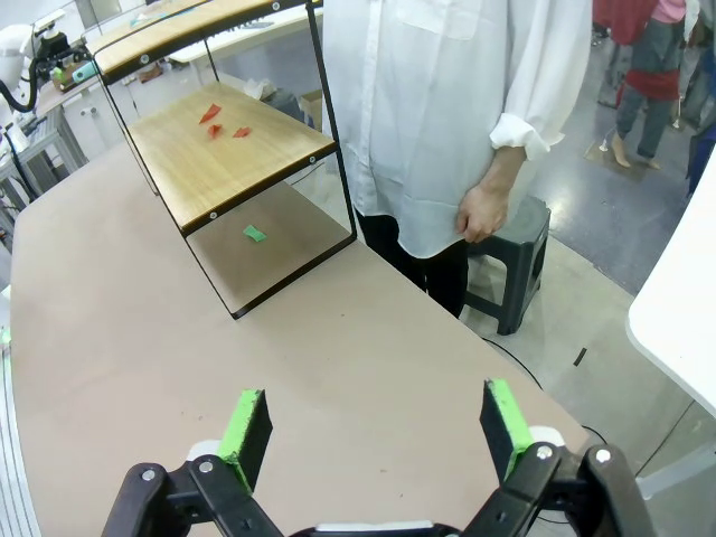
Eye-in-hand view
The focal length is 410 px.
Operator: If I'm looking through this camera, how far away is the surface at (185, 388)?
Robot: Approximately 45 cm
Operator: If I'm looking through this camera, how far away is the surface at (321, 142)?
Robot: Approximately 45 cm
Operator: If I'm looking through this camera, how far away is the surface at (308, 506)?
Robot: Approximately 35 cm
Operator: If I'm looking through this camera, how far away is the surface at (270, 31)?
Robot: Approximately 157 cm
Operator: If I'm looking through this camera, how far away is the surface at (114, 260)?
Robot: Approximately 63 cm
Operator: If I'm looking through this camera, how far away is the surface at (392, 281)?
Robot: Approximately 52 cm
